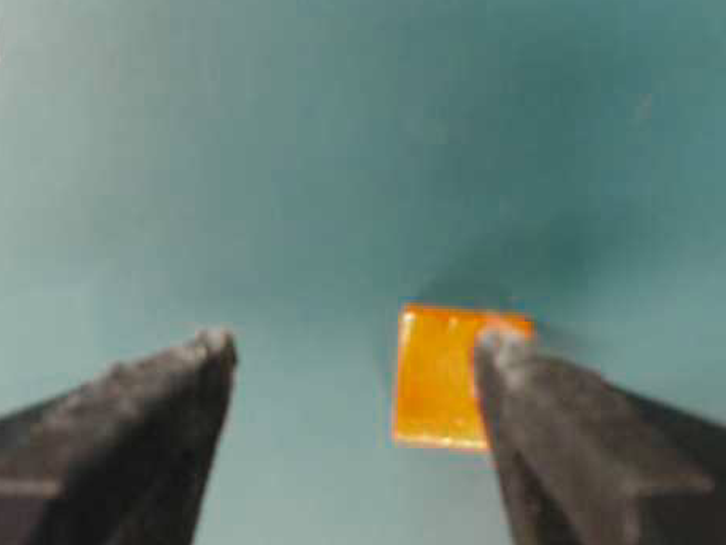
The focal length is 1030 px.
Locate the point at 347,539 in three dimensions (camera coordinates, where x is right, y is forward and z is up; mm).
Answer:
(-3, 226, -59)

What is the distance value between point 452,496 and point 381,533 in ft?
0.06

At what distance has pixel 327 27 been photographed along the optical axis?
0.21 metres

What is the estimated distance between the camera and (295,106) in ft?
0.71

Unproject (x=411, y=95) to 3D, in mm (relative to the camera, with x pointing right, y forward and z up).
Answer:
(10, 212, 36)

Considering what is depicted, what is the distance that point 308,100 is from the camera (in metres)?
0.21

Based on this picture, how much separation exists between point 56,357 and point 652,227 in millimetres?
130

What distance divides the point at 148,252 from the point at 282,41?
0.05 meters

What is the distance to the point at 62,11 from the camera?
21.7cm

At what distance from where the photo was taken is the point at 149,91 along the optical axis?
21.8 cm

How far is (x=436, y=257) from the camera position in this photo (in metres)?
0.22

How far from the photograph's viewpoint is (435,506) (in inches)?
8.81

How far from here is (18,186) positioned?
0.22 m

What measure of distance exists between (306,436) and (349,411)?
0.037ft

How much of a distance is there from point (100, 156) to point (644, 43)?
0.12 metres

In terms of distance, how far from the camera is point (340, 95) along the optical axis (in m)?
0.21

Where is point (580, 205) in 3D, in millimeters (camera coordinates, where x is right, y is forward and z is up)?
(45, 212, 14)

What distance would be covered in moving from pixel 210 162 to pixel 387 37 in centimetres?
4.5
